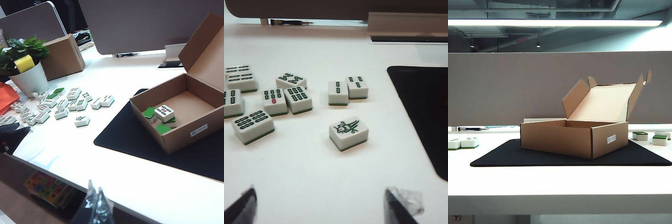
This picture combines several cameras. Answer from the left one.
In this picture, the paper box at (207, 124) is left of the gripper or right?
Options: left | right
right
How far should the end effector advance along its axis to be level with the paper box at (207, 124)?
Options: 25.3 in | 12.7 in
12.7 in
